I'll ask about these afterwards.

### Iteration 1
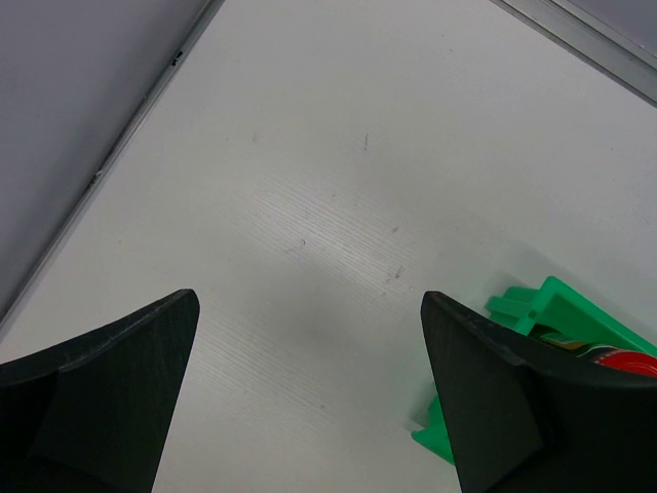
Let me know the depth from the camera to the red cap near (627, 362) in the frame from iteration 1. Estimated at 9.8 inches.

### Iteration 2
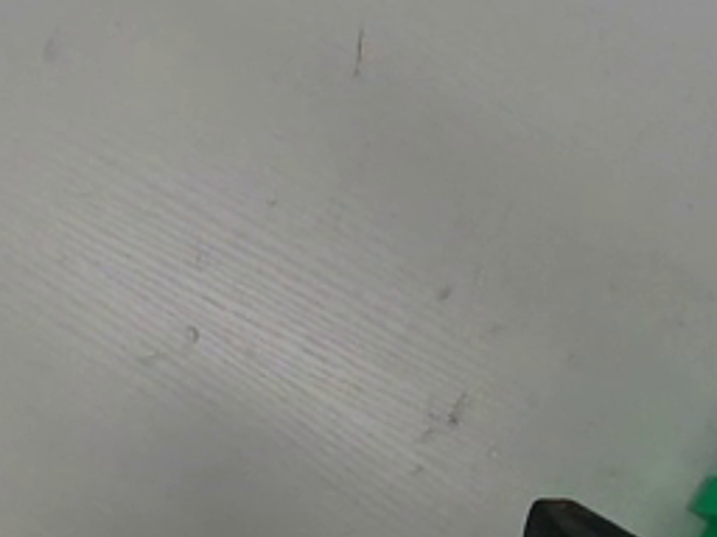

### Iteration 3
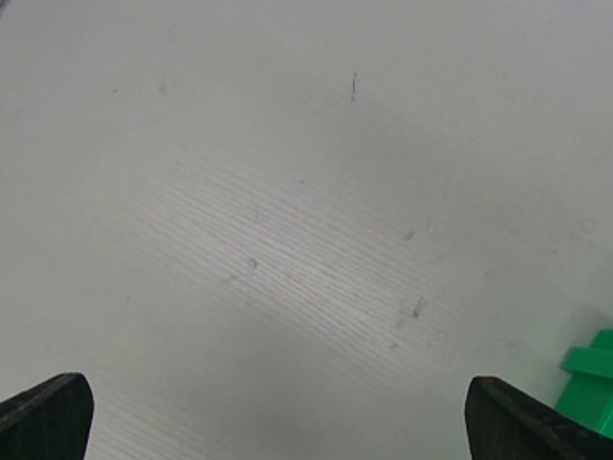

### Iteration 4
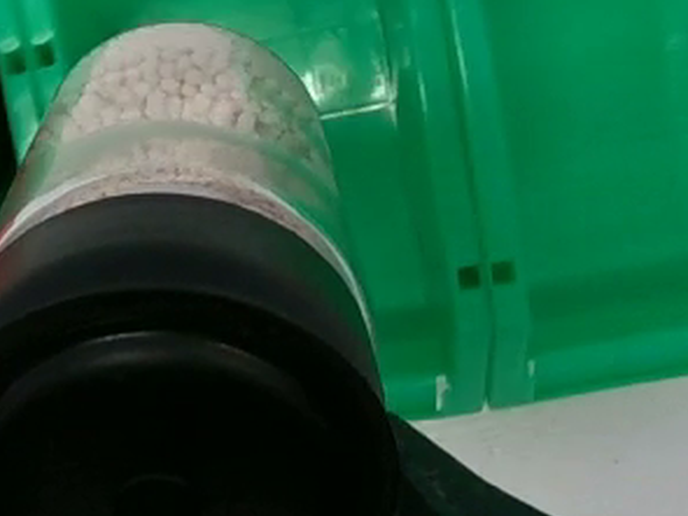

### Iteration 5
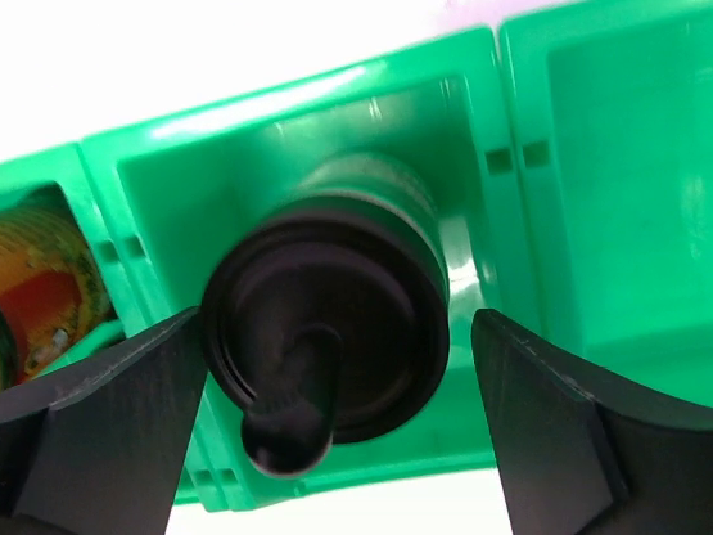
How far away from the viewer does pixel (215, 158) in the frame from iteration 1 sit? Roughly 15.3 inches.
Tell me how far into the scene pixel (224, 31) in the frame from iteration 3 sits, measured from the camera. It's roughly 15.7 inches from the lens.
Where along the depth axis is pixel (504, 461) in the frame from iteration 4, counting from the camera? About 14.3 inches from the camera.
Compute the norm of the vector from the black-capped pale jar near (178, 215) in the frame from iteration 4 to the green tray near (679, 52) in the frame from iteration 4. Close to 11.0 inches.
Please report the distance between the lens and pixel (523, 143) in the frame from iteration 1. Its depth is about 15.6 inches.
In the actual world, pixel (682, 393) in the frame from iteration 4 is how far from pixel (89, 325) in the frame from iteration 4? Looks like 12.2 inches.
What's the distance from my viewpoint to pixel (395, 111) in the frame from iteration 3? Around 15.7 inches.
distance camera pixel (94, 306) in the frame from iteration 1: I'd estimate 15.1 inches.
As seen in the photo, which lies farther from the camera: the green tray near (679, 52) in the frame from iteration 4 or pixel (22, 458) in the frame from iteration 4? I think the green tray near (679, 52) in the frame from iteration 4.
